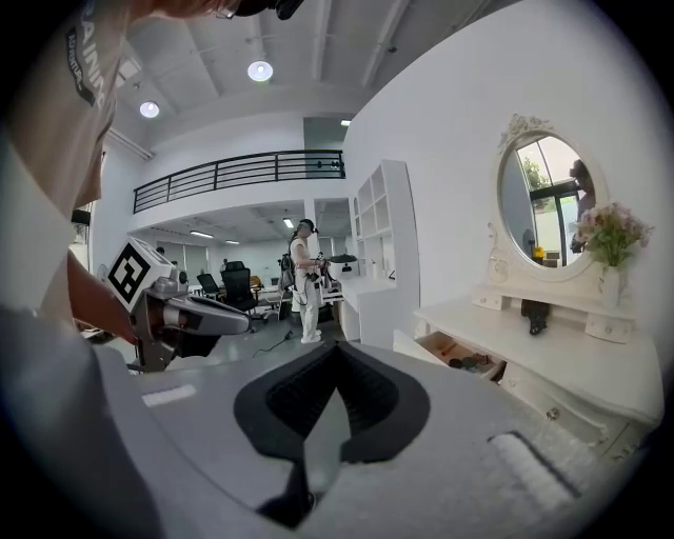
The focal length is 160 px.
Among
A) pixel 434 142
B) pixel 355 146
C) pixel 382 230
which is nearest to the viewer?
pixel 434 142

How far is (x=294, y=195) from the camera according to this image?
3026mm

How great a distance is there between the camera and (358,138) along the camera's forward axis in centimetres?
215.9

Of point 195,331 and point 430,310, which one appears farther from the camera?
point 430,310

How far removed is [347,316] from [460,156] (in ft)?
5.725

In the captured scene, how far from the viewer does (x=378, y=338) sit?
128.4 centimetres

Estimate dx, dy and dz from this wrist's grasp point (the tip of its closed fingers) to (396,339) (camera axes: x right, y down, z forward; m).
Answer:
(0.261, 0.259, 0.504)

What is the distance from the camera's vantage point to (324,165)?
3.194 meters

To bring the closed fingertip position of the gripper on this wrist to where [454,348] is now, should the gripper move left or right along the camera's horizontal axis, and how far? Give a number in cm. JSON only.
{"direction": "right", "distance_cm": 52.4}

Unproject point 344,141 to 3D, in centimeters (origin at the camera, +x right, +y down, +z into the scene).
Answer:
(18.3, -261.0, 283.8)

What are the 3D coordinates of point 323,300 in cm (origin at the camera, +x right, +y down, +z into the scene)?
(-14.3, 40.5, 181.1)

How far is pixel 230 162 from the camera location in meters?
2.806

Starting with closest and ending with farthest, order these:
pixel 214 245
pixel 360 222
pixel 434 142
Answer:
1. pixel 434 142
2. pixel 360 222
3. pixel 214 245

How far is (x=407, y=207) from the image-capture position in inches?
50.23

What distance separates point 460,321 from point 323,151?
3946 mm

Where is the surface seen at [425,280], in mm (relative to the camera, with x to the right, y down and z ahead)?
(759, 126, 1235)

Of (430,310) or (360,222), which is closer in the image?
(430,310)

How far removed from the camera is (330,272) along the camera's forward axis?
2.625m

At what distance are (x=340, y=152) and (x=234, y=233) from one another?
4241 millimetres

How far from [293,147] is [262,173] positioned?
0.972 meters

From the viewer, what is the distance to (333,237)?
637.1 cm

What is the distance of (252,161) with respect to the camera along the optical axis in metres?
2.896

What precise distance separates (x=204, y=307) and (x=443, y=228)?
4.177 feet

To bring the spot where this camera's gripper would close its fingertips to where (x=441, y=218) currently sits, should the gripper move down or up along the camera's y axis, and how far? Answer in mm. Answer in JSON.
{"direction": "up", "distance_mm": 388}

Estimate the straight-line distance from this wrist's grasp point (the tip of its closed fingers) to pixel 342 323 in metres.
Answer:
1.963

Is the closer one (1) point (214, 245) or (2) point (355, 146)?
(2) point (355, 146)

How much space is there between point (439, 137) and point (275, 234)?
18.483 ft
